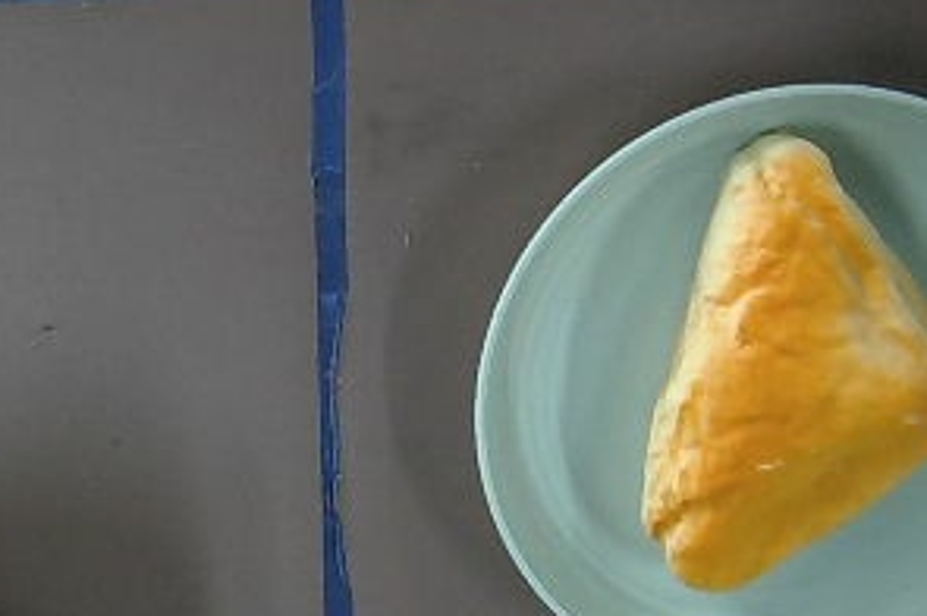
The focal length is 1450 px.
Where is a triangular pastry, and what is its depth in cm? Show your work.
Pixel: (812, 394)
Edge pixels: (652, 437), (898, 262)
Apparent span = √((898 − 652)² + (437 − 262)²) = 302 px
Real span ≈ 8.8 cm
Depth = focal length × real span ÷ apparent span = 1450 × 8.8 ÷ 302 = 42.3 cm
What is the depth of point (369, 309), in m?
0.468
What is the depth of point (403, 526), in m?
0.485
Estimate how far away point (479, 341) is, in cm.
47.0
